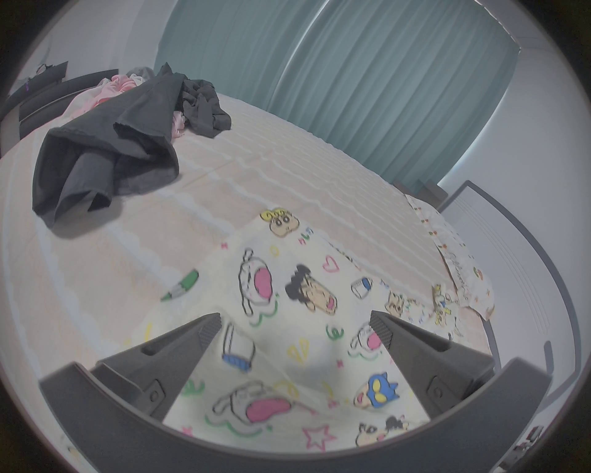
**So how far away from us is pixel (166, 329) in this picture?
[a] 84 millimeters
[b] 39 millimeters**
a

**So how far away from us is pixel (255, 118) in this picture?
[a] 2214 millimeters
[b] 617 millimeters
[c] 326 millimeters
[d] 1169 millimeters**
b

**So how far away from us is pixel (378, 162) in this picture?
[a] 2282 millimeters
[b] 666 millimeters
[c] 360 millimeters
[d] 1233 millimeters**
d

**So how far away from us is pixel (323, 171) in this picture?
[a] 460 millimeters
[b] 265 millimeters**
a

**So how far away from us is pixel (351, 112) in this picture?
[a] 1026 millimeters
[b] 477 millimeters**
a

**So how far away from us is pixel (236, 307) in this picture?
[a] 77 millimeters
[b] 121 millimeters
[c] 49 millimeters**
b

